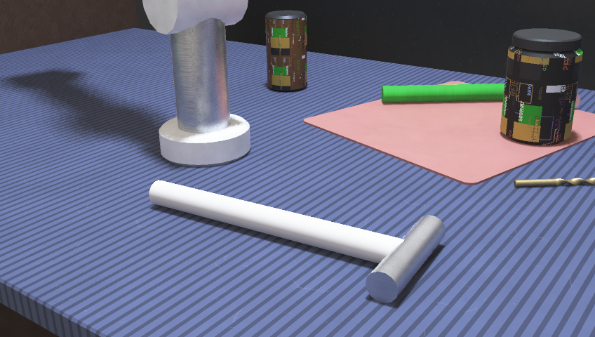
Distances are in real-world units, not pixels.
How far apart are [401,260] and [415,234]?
45 mm

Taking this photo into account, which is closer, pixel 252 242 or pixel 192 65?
pixel 252 242

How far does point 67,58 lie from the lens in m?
1.33

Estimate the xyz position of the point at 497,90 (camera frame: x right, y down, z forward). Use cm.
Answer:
(29.8, -11.6, 97.7)

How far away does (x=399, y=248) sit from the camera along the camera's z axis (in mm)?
530

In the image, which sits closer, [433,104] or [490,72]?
[433,104]

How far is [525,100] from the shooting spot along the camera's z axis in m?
0.79

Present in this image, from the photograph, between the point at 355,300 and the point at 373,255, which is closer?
the point at 355,300

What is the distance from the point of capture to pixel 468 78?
113.1 cm

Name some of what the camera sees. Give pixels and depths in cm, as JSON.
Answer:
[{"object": "can", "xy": [286, 50], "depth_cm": 103.8}, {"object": "hammer", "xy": [317, 234], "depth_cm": 57.2}]

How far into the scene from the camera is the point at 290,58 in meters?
1.04

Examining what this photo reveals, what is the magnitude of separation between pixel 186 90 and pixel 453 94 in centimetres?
42.0

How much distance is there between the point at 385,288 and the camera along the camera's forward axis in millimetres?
500

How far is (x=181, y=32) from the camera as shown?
0.74 m

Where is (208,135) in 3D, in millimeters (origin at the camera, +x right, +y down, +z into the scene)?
(-104, -39, 770)

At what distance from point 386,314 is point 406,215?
6.72 inches

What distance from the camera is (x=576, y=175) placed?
0.73 meters

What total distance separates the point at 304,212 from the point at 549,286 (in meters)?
0.24
